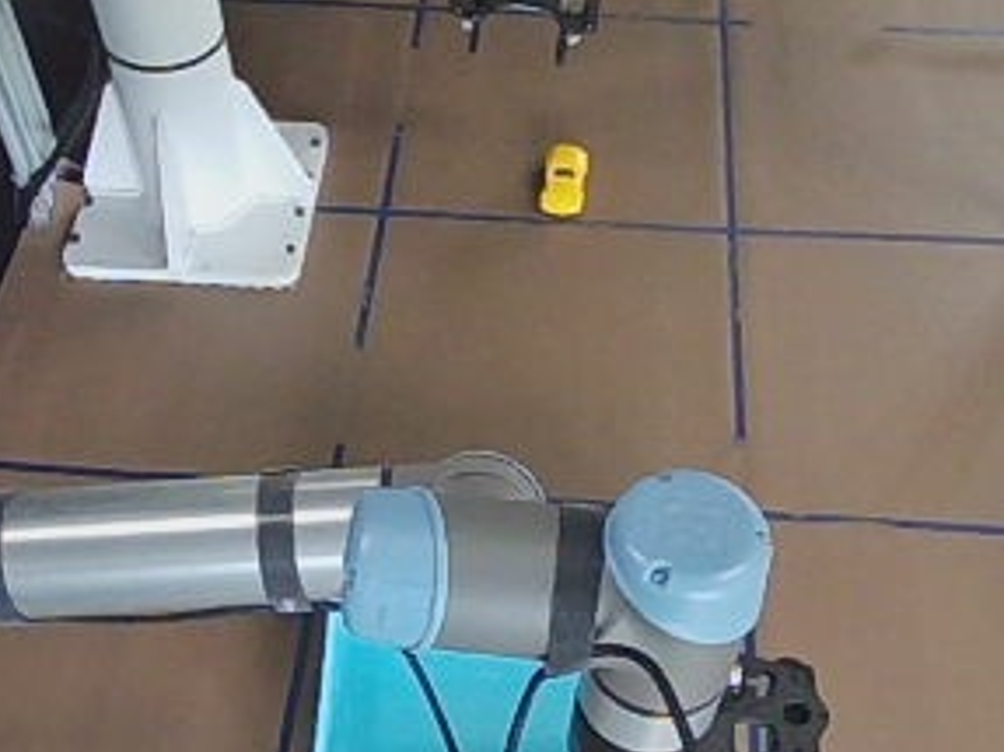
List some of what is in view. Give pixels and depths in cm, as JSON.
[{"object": "yellow beetle toy car", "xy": [564, 183], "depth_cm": 147.0}]
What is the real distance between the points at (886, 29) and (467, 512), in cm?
137.8
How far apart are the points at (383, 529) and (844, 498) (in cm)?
77.0
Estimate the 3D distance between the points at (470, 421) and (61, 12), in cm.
57.5
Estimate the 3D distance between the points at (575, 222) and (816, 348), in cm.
31.3
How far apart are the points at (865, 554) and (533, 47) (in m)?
0.844
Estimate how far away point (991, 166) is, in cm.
153.1
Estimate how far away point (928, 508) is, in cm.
124.0
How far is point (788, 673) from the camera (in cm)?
71.2
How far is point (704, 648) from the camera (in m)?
0.589
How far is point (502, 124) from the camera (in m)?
1.576
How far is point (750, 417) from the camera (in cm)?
130.9
